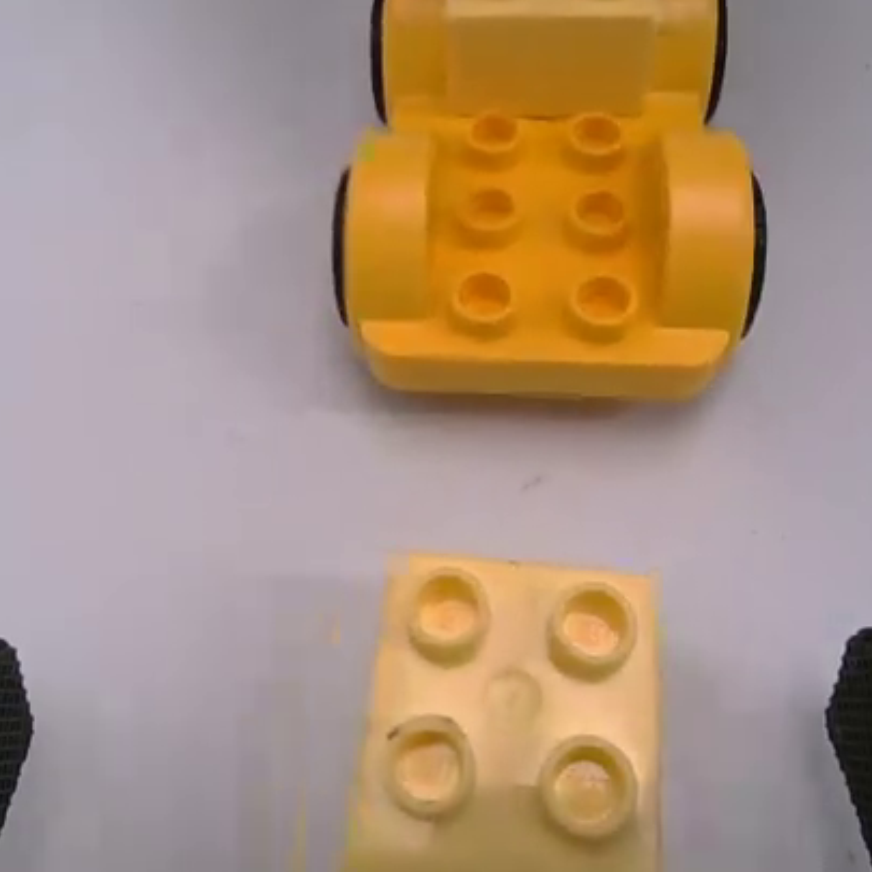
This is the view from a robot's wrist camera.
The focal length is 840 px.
What does the arm have to do, in the gripper's frame, to bring its fingertips to the pale block at pixel (547, 33)? Round it. Don't use digits.
Right: two centimetres, up: six centimetres and forward: seven centimetres.

Need depth of the loose block at pixel (511, 724) from the camera. Round it. Don't use digits.
Nine centimetres.

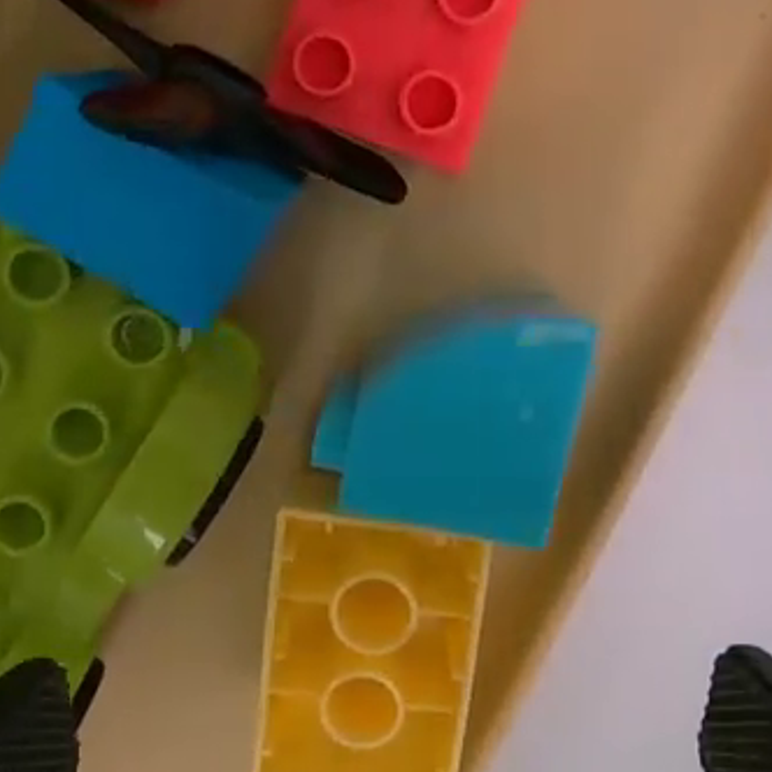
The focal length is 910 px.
What does the arm have to do, in the gripper's frame, to bring its fingertips to the blue block at pixel (143, 203)? Round it. Don't use digits.
Left: three centimetres, up: four centimetres and forward: four centimetres.

Need depth of the small yellow block at pixel (370, 663) from the camera. Round it. Don't use digits.
Fourteen centimetres.

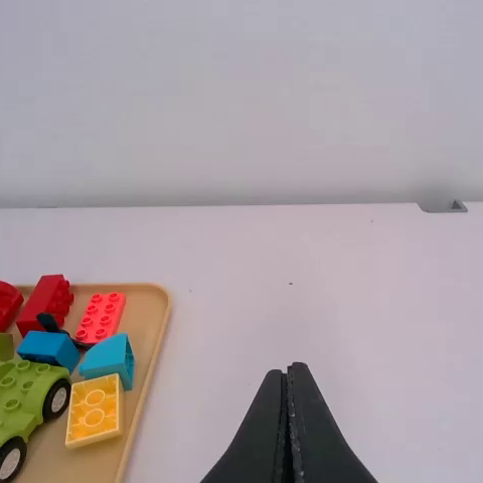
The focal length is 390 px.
What does the arm have to do, in the gripper's frame, to bring its fingertips to the yellow block at pixel (94, 411)? Round it. Don't use digits.
Left: thirteen centimetres, down: fifteen centimetres and forward: twelve centimetres.

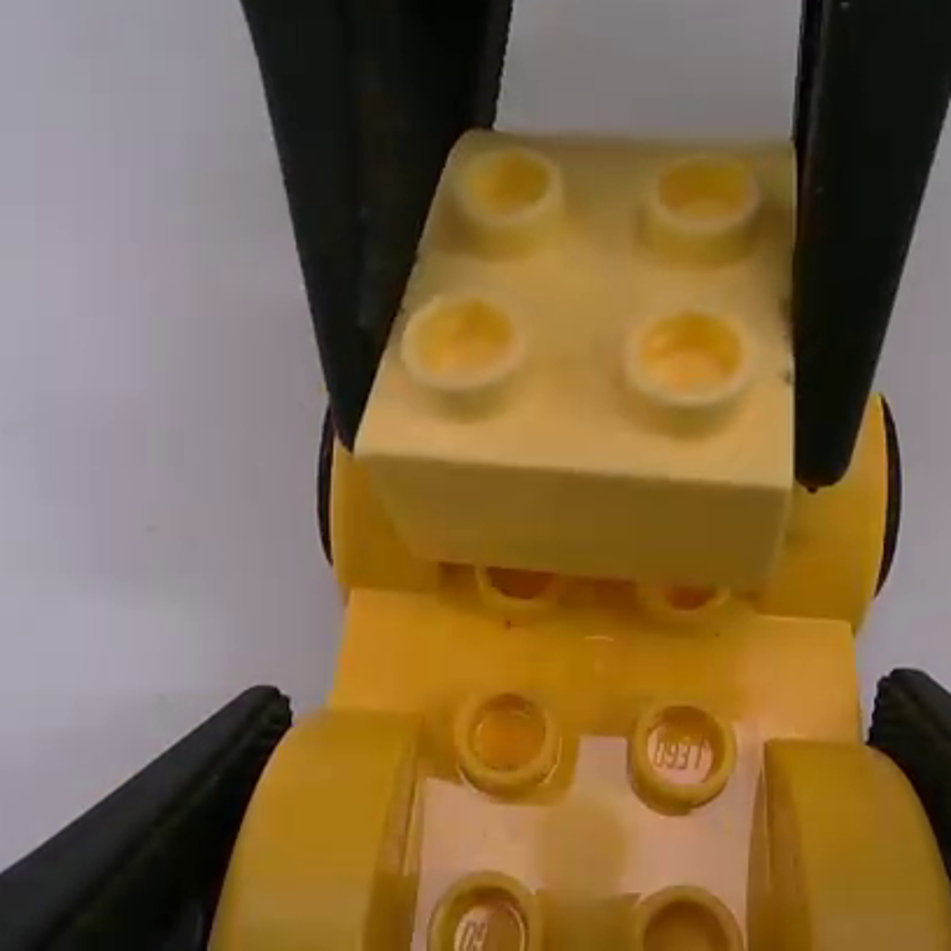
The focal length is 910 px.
What does the arm have to do, in the gripper's frame, to bring its fingertips to the paler yellow two-by-two block at pixel (579, 355)? Round it. Don't use digits.
Left: zero centimetres, up: four centimetres and back: zero centimetres.

